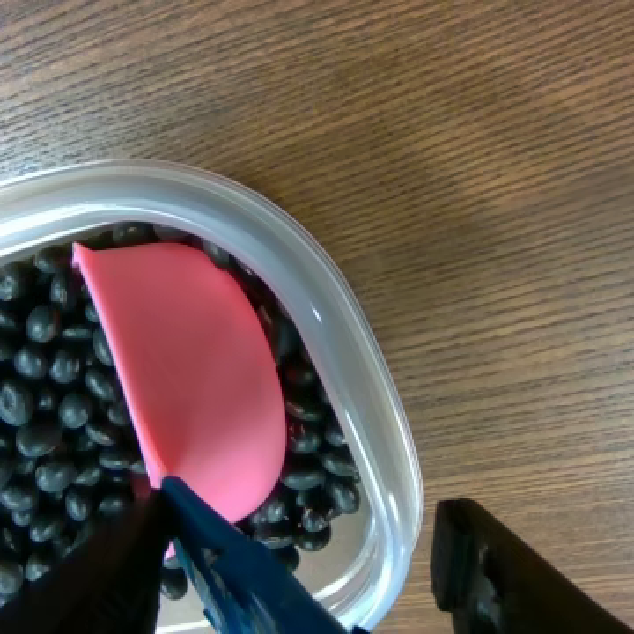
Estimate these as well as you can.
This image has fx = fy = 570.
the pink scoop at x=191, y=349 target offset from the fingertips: 2.4 centimetres left, then 1.6 centimetres up, then 3.2 centimetres forward
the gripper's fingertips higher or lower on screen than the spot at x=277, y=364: lower
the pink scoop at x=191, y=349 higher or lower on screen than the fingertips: higher
